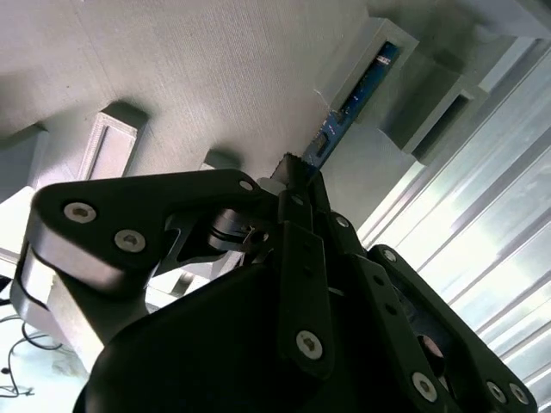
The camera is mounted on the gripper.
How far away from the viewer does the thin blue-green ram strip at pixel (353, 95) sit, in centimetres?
13.0 centimetres.

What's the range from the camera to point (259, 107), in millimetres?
151 millimetres.

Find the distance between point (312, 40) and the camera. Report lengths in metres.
0.138 metres.

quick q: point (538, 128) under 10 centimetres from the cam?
No.

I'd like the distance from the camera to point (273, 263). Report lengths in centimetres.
9.2 centimetres.

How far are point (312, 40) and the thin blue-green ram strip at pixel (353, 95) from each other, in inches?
1.2 inches.

